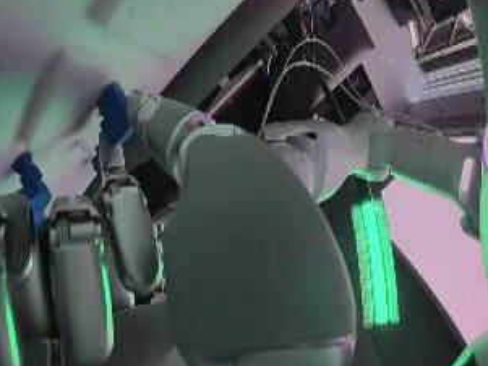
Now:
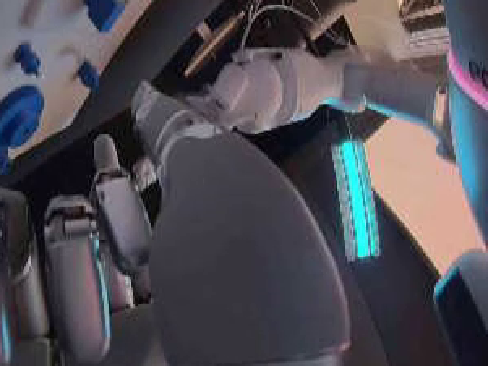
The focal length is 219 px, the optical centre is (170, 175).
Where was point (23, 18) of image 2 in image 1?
[19, 133]
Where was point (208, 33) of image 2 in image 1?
[227, 82]
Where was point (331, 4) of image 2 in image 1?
[349, 51]
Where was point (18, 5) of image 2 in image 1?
[10, 126]
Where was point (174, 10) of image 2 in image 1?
[195, 78]
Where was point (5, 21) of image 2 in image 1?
out of view
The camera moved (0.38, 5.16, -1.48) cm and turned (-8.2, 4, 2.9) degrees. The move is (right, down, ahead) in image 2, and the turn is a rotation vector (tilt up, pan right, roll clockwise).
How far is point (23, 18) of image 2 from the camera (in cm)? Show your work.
Same point in image 1: (19, 133)
Lens distortion: too large to triangulate
Estimated depth ~ 10.5 cm
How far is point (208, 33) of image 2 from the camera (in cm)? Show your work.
Same point in image 1: (227, 82)
Lens distortion: too large to triangulate
Estimated depth ~ 144.7 cm
